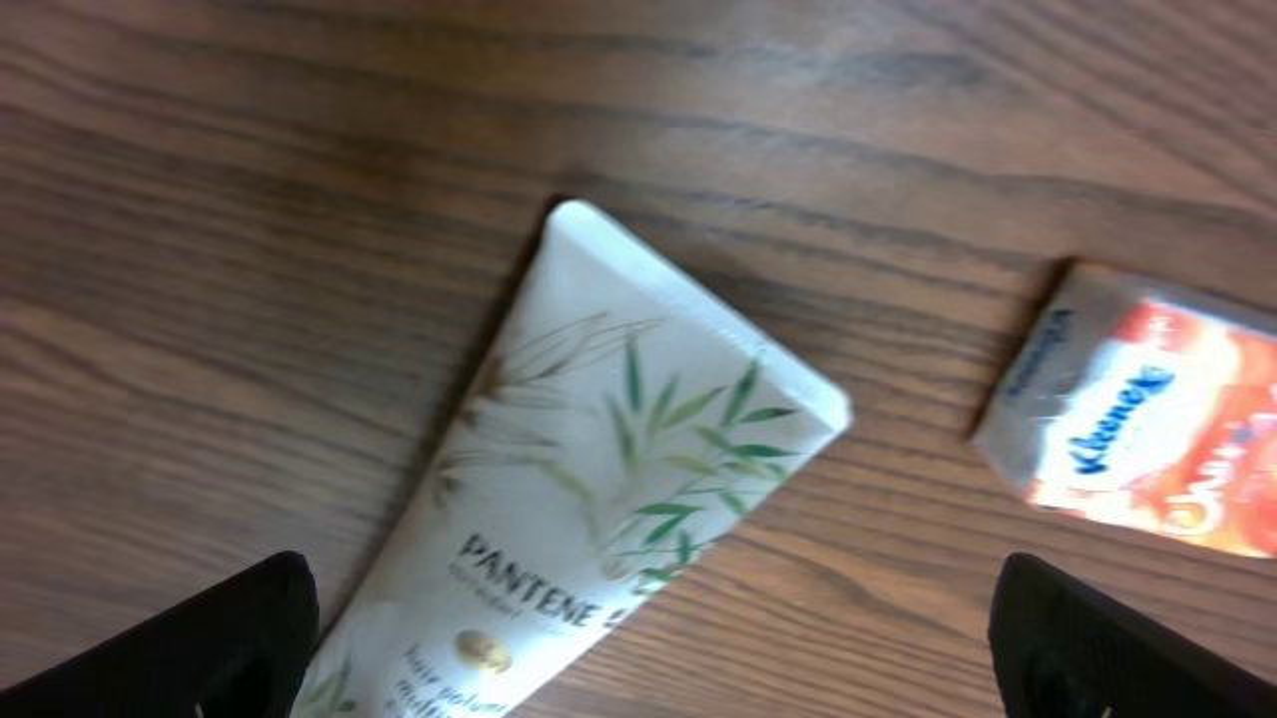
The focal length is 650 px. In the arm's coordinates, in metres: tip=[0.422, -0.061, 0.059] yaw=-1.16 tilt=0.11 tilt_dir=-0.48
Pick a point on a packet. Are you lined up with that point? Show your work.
Packet: at (1128, 427)
Where the gripper would land: (619, 451)
Offset right in the picture ≈ 0.108 m
Offset up in the picture ≈ 0.004 m
Picture right, in the arm's axes = (cos(yaw), sin(yaw)) = (cos(-1.16), sin(-1.16)) = (0.399, -0.917)
Picture up, in the arm's axes = (-sin(yaw), cos(yaw)) = (0.917, 0.399)
Move = offset right × picture right + offset up × picture up = 0.108 × (0.399, -0.917) + 0.004 × (0.917, 0.399) = (0.047, -0.097) m
New position = tip + move = (0.422, -0.061) + (0.047, -0.097) = (0.469, -0.158) m
Distance to move = √(0.047² + (-0.097)²) = 0.108 m
Lined up (within 0.02 m)? 0.108 ≥ 0.02, so no
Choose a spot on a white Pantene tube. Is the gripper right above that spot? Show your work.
White Pantene tube: at (645, 415)
Where the gripper would land: (619, 451)
Offset right in the picture ≈ 0.006 m
Offset up in the picture ≈ 0.006 m
Picture right, in the arm's axes = (cos(yaw), sin(yaw)) = (cos(-1.16), sin(-1.16)) = (0.399, -0.917)
Picture up, in the arm's axes = (-sin(yaw), cos(yaw)) = (0.917, 0.399)
Move = offset right × picture right + offset up × picture up = 0.006 × (0.399, -0.917) + 0.006 × (0.917, 0.399) = (0.008, -0.003) m
New position = tip + move = (0.422, -0.061) + (0.008, -0.003) = (0.430, -0.064) m
Distance to move = √(0.008² + (-0.003)²) = 0.009 m
Lined up (within 0.02 m)? 0.009 < 0.02, so yes
